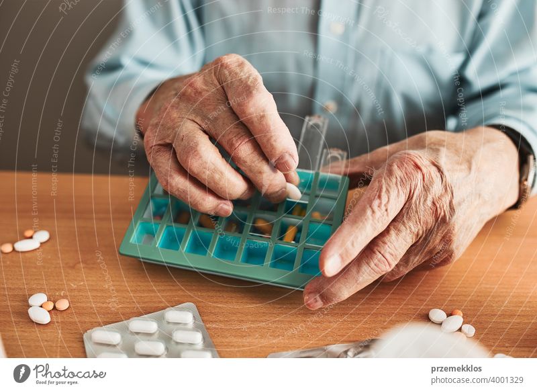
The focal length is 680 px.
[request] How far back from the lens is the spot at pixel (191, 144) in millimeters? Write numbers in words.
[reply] four hundred fifty-six millimetres
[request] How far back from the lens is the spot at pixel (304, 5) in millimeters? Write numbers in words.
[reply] five hundred ninety-six millimetres
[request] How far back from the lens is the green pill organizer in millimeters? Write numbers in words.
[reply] four hundred sixty-two millimetres
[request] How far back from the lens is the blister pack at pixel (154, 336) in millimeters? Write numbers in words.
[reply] four hundred seventeen millimetres
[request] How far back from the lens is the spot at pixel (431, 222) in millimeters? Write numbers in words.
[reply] four hundred forty-one millimetres
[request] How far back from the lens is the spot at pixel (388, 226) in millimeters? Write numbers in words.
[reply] four hundred thirty millimetres
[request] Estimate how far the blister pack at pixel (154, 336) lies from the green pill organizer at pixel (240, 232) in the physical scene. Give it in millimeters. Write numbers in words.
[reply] ninety-two millimetres
